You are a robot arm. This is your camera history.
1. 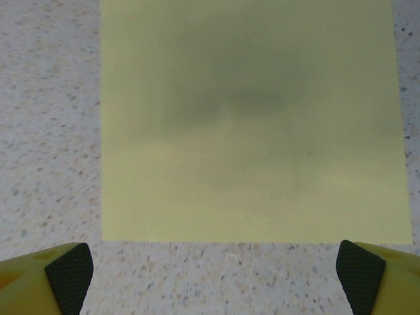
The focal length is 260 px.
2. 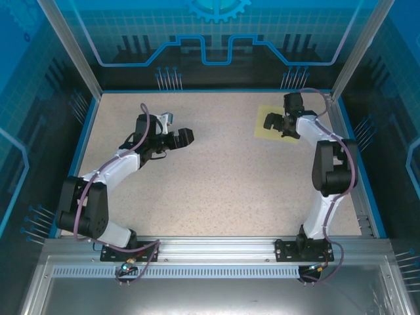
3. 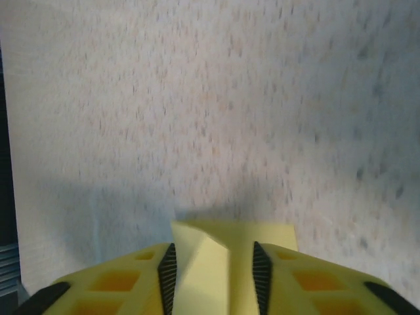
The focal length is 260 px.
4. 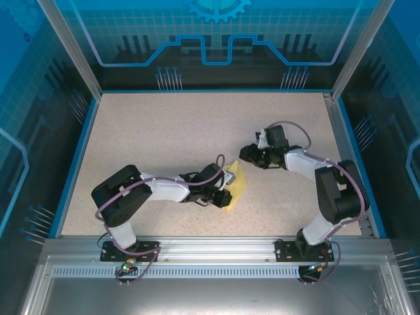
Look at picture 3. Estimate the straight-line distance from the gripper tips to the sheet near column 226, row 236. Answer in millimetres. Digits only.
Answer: 78
